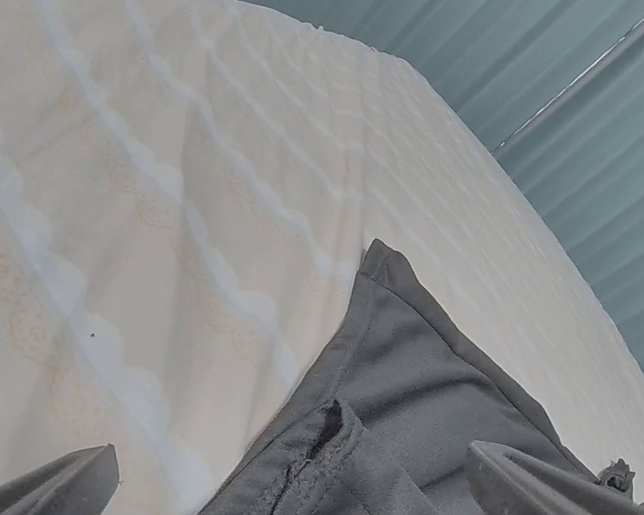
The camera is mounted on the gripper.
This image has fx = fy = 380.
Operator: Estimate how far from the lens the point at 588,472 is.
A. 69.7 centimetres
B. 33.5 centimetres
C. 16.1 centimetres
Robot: B
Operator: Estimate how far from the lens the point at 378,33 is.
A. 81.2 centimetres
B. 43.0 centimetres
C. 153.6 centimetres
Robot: C
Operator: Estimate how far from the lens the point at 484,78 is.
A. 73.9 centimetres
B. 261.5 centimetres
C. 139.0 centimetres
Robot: C
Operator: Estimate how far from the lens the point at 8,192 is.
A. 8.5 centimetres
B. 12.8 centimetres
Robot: B
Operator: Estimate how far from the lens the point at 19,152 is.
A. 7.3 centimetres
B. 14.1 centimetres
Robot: B
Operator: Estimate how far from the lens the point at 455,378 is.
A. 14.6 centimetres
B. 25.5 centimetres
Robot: B
